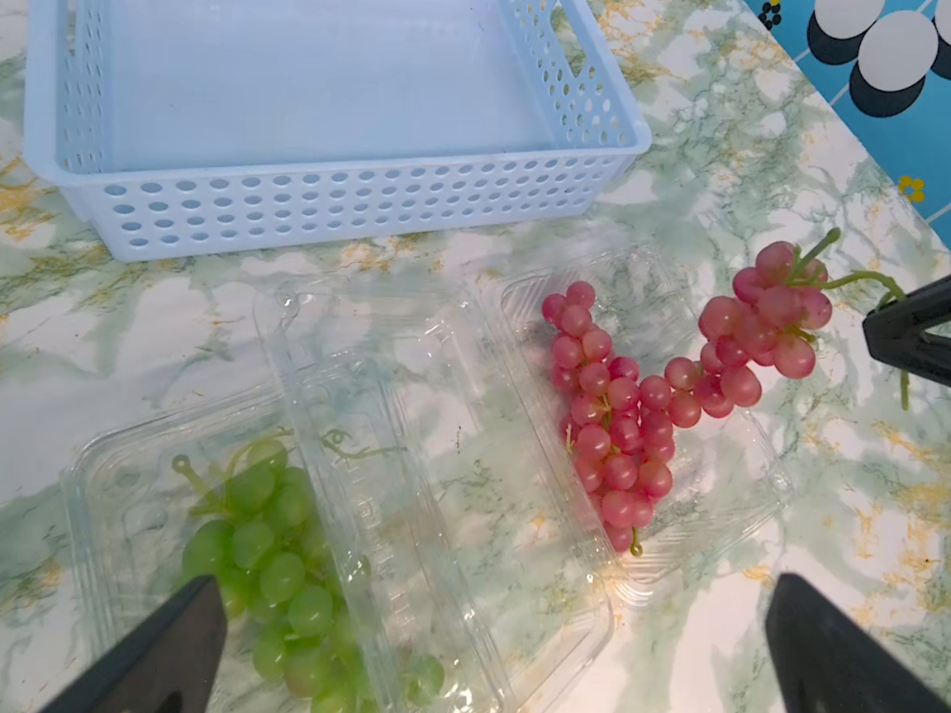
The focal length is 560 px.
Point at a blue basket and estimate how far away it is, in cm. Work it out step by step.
Position in the image: (316, 211)
Edge pixels: (29, 44), (622, 76)
Apparent size = √((622 − 29)² + (76 − 44)²) = 594 px
Actual size ≈ 34.7 cm
Depth = focal length × actual size ÷ apparent size = 560 × 34.7 ÷ 594 = 32.7 cm
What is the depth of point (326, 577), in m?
0.250
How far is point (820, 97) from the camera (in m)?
0.625
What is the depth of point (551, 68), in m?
0.451
